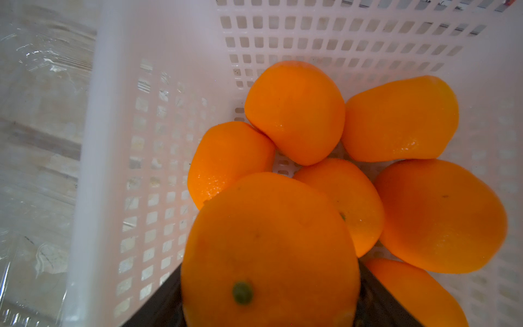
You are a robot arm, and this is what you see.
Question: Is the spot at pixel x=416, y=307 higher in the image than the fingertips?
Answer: no

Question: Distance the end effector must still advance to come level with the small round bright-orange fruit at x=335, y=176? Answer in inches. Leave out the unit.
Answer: 1.8

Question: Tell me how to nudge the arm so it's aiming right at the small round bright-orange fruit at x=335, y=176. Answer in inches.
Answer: right: 1.9, then up: 0.9

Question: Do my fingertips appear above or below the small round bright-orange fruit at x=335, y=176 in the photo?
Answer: below

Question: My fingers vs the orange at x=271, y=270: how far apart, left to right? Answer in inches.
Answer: right: 0.1

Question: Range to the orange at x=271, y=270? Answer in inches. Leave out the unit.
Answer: 2.4

